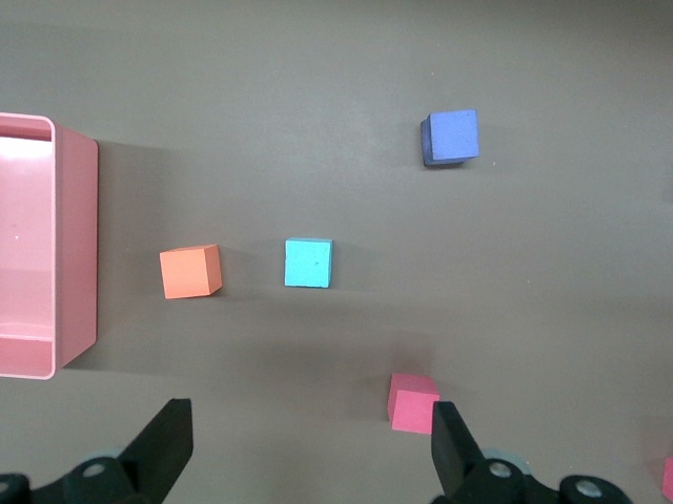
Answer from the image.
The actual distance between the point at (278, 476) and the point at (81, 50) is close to 0.68 m.
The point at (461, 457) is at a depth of 0.11 m.
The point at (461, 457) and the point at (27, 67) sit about 0.72 m from each other.
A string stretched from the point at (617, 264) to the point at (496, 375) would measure 0.24 m.
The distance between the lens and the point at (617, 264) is 0.59 m.
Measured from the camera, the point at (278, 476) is 0.63 m away.
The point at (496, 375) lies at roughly 0.61 m from the camera.
